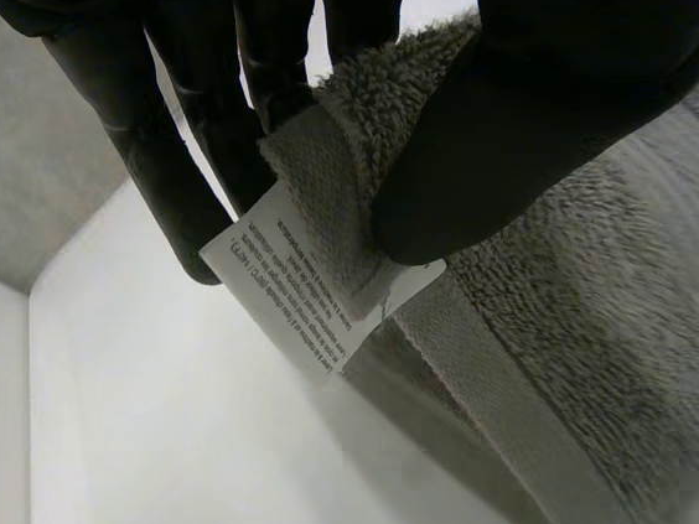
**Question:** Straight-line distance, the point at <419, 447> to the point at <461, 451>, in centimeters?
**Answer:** About 2.0 cm apart.

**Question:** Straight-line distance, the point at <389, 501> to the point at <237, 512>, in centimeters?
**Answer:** About 9.0 cm apart.

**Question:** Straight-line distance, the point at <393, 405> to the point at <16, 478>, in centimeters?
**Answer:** About 33.5 cm apart.

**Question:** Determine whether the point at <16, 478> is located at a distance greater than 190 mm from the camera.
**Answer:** Yes.

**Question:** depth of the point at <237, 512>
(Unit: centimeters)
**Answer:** Somewhere near 24.8 cm.

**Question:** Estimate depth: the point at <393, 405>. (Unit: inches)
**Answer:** About 9.1 in.

